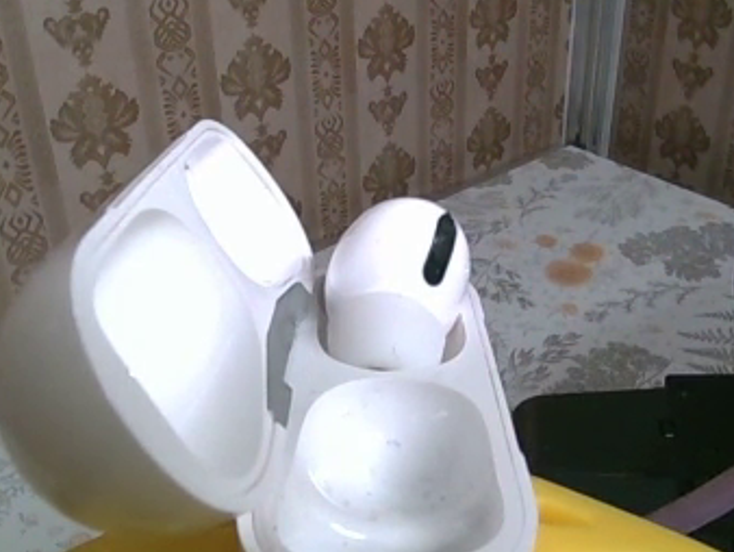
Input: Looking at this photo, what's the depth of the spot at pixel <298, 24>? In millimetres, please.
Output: 705 mm
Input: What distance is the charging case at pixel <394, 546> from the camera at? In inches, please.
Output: 2.4 in
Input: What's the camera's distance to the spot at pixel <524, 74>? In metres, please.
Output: 0.912 m
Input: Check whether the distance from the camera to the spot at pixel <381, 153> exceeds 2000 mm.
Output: no
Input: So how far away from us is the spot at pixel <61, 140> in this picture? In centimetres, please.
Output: 61.7 cm
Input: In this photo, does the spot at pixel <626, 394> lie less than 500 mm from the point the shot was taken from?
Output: yes
